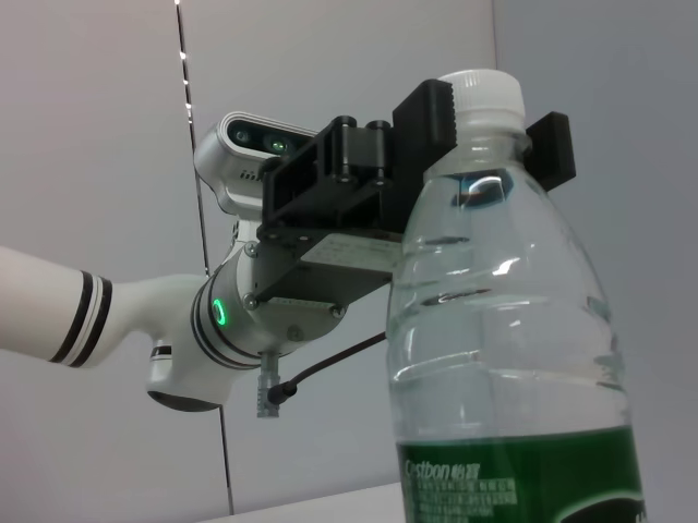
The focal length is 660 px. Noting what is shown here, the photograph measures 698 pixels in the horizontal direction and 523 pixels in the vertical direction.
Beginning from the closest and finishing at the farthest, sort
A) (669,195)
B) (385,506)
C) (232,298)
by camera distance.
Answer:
(232,298)
(669,195)
(385,506)

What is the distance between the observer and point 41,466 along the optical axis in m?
0.70

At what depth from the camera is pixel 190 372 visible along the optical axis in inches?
14.69

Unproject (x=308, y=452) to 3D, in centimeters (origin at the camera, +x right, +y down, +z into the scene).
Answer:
(-5.7, 22.4, 78.1)

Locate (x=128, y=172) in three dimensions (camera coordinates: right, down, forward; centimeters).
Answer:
(-24.1, -9.6, 70.3)

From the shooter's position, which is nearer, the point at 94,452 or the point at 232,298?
the point at 232,298

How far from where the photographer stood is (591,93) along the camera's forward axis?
65.6cm

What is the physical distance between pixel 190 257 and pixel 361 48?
0.31 meters

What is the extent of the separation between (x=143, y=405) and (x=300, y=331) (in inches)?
19.06

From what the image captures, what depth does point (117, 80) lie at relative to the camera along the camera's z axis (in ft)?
2.29

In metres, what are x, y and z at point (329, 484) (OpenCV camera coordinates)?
(-0.032, 0.264, 0.791)

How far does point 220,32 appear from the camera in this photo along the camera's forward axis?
0.73 metres

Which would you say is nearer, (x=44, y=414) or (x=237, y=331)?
(x=237, y=331)

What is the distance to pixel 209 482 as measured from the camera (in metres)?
0.75

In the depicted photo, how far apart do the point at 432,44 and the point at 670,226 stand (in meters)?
0.37

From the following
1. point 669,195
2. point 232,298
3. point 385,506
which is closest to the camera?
point 232,298

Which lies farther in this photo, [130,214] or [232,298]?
[130,214]

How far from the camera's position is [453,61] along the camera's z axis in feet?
2.65

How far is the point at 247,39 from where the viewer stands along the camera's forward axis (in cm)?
73.6

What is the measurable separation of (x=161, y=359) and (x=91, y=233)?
0.36 meters

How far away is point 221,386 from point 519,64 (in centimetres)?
56.4

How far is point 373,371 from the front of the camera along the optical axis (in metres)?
0.80

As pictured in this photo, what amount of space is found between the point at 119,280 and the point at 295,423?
25.6 cm
